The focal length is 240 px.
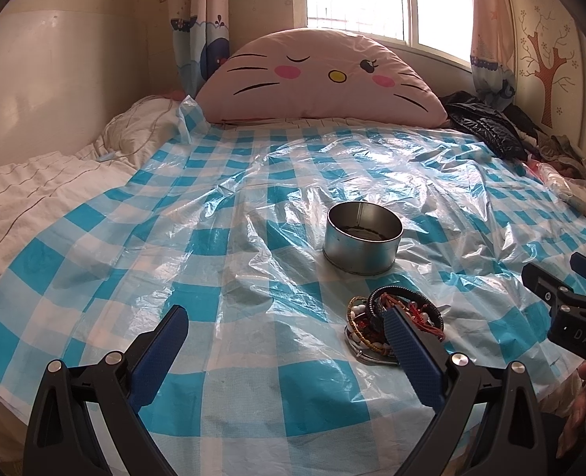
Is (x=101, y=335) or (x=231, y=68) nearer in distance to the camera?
(x=101, y=335)

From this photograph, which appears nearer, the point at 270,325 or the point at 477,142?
the point at 270,325

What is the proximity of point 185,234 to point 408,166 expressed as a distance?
0.491m

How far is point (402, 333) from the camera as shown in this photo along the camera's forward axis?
0.092 m

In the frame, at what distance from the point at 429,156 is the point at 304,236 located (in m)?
0.572

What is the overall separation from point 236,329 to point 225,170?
424 millimetres

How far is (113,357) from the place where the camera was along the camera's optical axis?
59mm

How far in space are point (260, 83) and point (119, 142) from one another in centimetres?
54.8

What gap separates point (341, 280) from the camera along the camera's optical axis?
0.270 m

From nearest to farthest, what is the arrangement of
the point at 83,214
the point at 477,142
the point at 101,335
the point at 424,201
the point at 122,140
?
the point at 101,335 → the point at 83,214 → the point at 424,201 → the point at 122,140 → the point at 477,142

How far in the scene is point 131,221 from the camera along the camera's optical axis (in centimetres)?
29.2

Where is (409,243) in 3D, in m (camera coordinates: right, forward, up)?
(0.169, 0.325, -0.008)

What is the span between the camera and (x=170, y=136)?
1.986 ft

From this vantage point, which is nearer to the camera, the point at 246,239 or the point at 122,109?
the point at 246,239

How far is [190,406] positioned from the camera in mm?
127

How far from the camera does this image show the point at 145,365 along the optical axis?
0.211ft

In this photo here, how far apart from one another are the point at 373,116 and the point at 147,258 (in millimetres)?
937

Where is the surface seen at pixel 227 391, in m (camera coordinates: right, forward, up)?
(-0.045, 0.144, -0.109)

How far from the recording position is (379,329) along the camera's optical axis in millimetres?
187

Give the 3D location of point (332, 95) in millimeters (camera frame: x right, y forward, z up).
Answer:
(157, 827, 557)

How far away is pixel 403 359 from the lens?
86 millimetres

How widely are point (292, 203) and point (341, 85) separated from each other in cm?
70.9

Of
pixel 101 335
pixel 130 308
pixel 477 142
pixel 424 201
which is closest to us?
pixel 101 335
